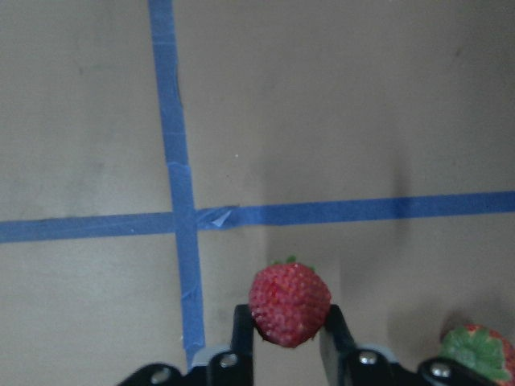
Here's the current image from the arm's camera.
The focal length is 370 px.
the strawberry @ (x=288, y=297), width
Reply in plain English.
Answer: In reality, the strawberry @ (x=288, y=297) is 31 millimetres wide.
